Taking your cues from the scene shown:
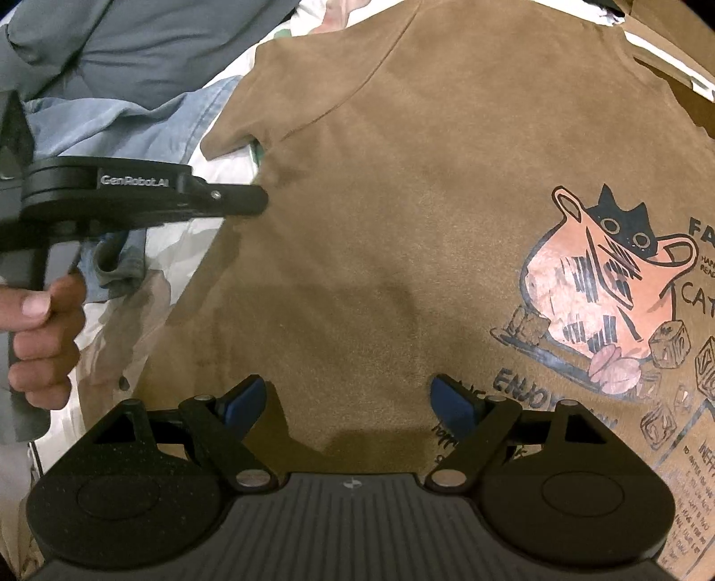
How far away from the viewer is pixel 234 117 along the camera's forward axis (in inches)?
9.87

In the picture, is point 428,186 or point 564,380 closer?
point 564,380

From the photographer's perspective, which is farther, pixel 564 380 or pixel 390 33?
pixel 390 33

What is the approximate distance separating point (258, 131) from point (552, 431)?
24.8cm

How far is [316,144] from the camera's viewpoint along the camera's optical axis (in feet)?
0.669

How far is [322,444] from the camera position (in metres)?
0.152

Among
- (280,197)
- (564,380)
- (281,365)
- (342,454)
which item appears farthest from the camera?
(280,197)

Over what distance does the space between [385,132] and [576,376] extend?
18.0 cm

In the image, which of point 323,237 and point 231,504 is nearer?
point 231,504

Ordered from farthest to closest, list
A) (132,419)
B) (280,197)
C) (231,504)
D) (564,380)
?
(280,197) → (564,380) → (132,419) → (231,504)

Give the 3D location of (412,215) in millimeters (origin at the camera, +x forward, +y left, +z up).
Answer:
(176, -32, 48)

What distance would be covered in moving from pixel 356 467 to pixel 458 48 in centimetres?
29.2

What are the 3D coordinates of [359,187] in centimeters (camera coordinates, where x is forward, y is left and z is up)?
(19.1, -0.3, 6.9)

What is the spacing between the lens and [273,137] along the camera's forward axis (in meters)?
0.207

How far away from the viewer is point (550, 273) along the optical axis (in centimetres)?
14.1

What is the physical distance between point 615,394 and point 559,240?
0.266ft

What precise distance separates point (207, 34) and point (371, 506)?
0.521 metres

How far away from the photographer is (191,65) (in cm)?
33.5

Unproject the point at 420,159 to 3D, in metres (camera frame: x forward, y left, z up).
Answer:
(0.184, -0.040, 0.086)

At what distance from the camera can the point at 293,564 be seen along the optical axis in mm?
36

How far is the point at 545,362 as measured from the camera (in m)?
0.131

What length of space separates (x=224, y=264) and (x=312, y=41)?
10.40 inches

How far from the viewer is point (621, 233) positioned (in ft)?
0.429
